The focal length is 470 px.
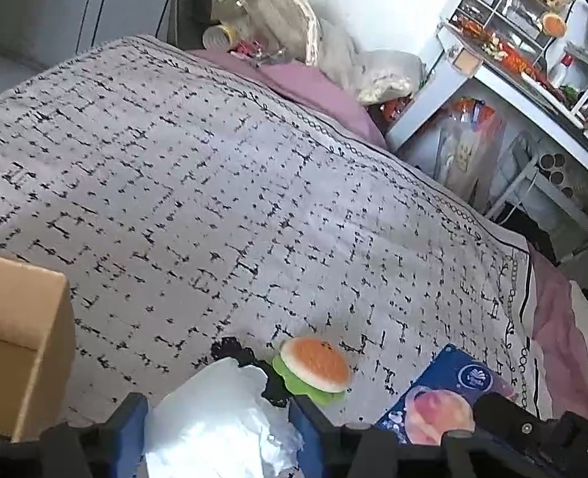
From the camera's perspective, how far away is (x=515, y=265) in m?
0.668

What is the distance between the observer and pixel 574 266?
1021mm

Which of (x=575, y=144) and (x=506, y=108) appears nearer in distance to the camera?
(x=575, y=144)

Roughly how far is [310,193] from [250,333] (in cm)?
24.1

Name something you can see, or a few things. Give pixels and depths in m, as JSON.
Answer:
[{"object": "bed", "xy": [226, 202], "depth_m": 0.480}, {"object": "white plastic bag", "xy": [210, 452], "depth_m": 0.121}]

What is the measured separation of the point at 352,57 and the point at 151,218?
0.658 m

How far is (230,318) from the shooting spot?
1.201 feet

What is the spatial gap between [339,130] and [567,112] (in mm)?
496

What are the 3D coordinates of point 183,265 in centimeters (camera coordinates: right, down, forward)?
(-9.4, 2.2, 38.8)

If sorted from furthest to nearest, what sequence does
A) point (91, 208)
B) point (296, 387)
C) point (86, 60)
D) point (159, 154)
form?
1. point (86, 60)
2. point (159, 154)
3. point (91, 208)
4. point (296, 387)

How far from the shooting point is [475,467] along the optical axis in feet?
0.279

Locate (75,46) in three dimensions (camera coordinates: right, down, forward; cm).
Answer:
(-64.6, -61.9, 124.5)

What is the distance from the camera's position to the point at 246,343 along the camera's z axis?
0.353m

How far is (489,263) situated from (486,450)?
0.594 metres

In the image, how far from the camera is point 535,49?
0.863 m

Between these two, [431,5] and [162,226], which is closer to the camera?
[162,226]

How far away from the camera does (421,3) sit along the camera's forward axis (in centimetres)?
98.1

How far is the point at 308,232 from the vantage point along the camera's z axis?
1.645ft
